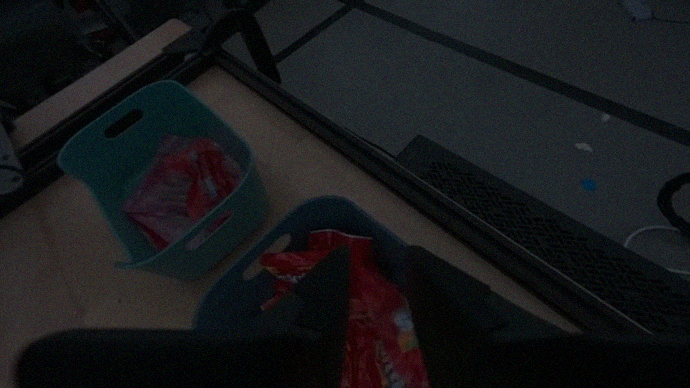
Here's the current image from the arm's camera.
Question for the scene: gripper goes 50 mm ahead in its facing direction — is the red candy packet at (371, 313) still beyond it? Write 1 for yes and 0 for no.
1
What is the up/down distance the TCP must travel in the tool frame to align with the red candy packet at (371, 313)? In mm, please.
Down: 93 mm.
